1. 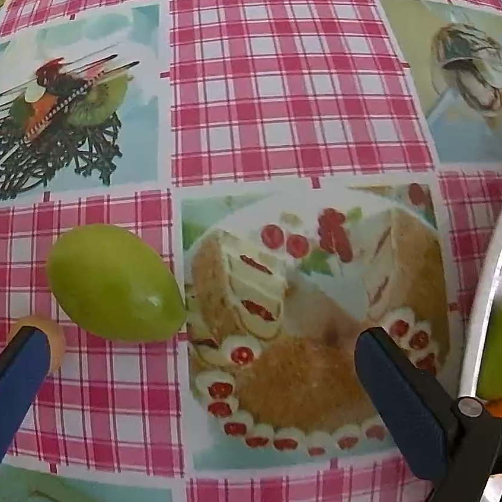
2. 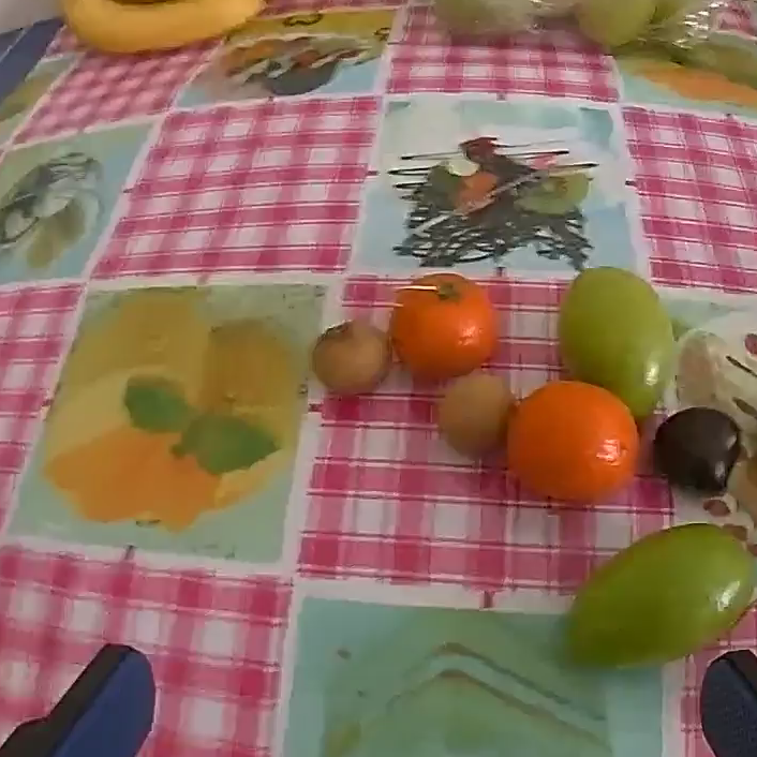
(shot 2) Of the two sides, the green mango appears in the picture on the right.
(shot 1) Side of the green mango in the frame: left.
